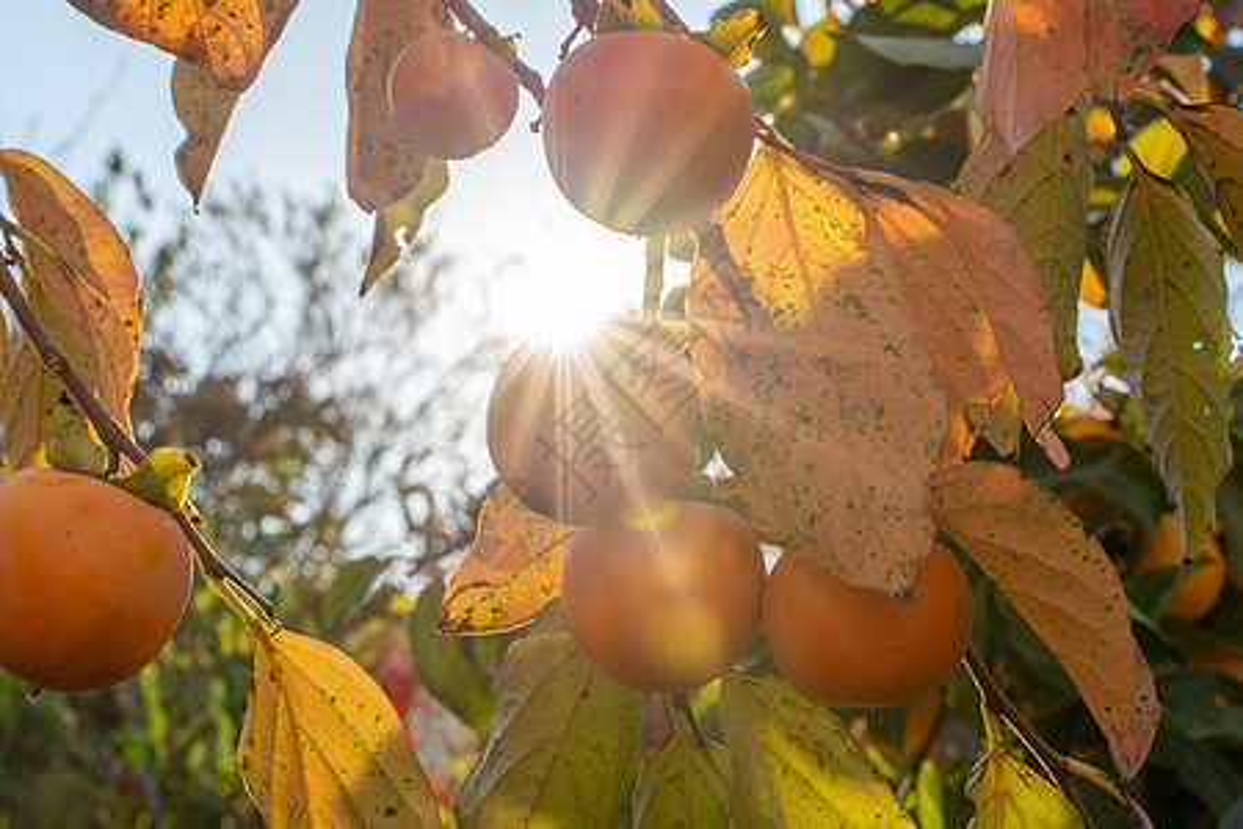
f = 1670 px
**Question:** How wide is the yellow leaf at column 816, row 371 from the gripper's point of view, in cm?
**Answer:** 6.7 cm

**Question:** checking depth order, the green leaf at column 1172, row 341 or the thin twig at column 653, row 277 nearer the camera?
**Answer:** the thin twig

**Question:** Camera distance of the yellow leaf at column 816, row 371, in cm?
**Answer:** 50.2 cm

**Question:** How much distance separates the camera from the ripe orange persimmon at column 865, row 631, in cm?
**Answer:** 53.1 cm

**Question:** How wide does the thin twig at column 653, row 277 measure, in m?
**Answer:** 0.007 m

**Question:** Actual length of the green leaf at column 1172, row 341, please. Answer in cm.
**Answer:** 15.3 cm

